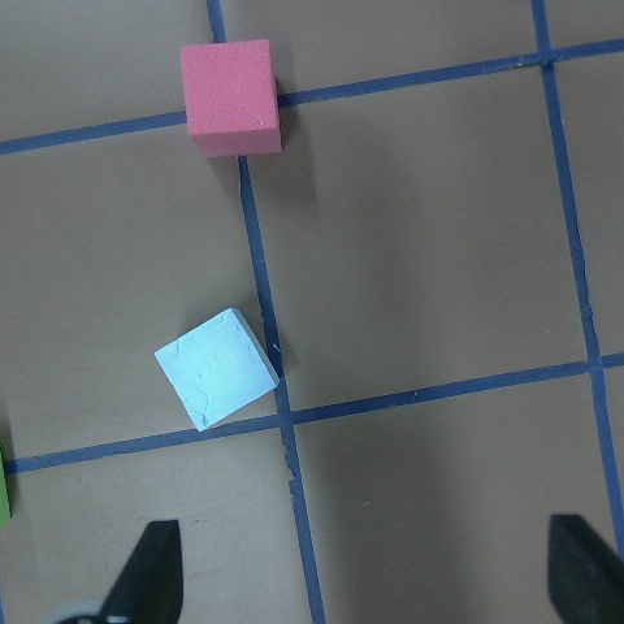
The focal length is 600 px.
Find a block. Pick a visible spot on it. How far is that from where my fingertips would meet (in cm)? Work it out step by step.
Where the fingertips would meet: at (360, 530), depth ≈ 16.0 cm
Block: at (216, 367), depth ≈ 39.8 cm
Ahead = object depth - fingertip depth = 39.8 - 16.0 = 23.8 cm
Right of the fingertips ≈ -7.7 cm
Down from the fingertips ≈ -2.3 cm
Total distance = sqrt(ahead^2 + right^2 + down^2) = sqrt(23.8^2 + (-7.7)^2 + (-2.3)^2) = 25.1 cm
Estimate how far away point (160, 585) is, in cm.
12.7
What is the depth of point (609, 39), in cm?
46.1
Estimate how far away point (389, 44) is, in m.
0.459
